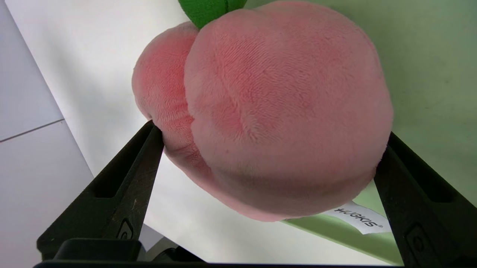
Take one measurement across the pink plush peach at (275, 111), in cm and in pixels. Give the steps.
Real span ≈ 8.5 cm
Edges: (164, 140), (385, 84)
Apparent span = √((385 − 164)² + (140 − 84)²) = 228 px
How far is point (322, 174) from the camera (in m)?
0.074
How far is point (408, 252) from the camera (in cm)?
7.6
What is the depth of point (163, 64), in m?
0.090
